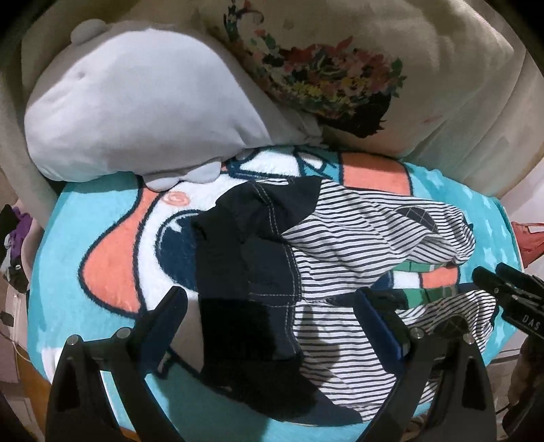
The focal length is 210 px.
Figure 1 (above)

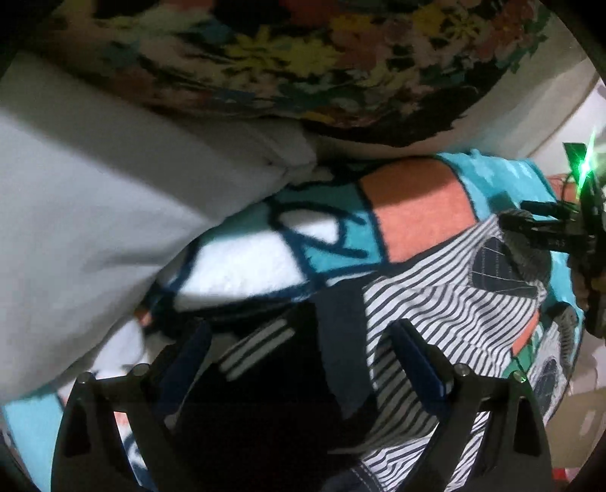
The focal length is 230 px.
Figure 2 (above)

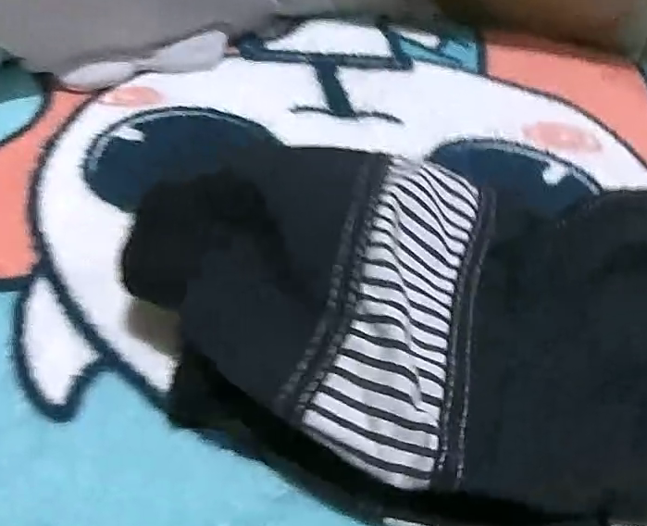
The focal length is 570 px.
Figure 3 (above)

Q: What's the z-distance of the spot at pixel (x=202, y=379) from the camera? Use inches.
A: 7.4 inches
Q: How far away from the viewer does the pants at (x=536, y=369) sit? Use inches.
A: 7.0 inches
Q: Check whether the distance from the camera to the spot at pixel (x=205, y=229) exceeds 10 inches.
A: no
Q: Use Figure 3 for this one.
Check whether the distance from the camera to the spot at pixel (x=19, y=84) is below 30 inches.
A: yes
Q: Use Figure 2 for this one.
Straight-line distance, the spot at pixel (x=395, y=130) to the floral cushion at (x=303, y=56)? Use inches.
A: 2.8 inches
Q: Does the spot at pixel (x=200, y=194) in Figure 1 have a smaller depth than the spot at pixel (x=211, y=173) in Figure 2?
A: no
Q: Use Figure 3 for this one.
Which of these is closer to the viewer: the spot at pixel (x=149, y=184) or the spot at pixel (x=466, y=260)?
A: the spot at pixel (x=466, y=260)
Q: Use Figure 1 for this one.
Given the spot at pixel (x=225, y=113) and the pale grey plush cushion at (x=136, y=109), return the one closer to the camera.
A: the pale grey plush cushion at (x=136, y=109)
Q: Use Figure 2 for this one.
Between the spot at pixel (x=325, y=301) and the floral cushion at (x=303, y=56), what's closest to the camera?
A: the floral cushion at (x=303, y=56)
